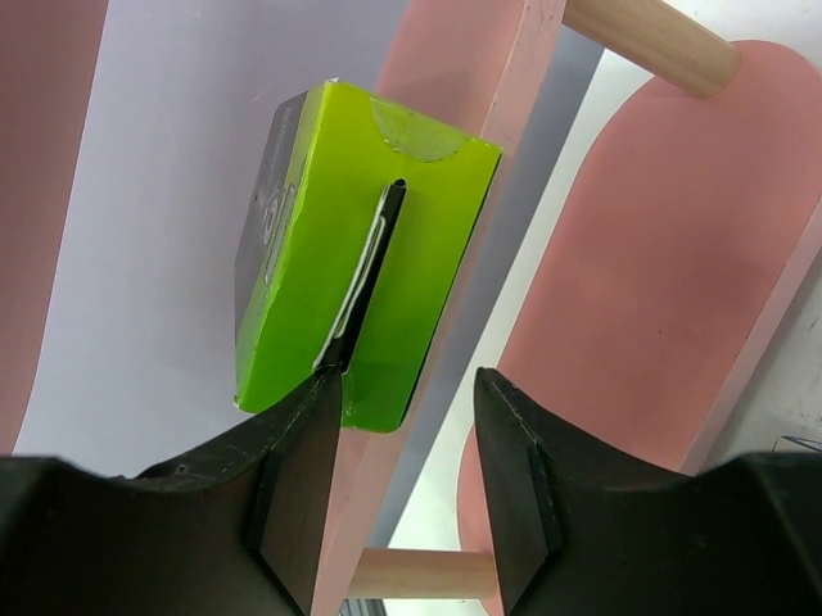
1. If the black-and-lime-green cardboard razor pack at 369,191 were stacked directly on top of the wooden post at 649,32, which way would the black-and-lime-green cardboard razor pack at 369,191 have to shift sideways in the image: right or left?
right
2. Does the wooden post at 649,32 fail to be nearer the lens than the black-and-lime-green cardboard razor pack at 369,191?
yes
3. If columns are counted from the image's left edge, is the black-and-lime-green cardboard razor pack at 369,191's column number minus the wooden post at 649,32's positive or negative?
negative
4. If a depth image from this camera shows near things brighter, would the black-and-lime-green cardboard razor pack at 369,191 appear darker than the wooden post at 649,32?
no
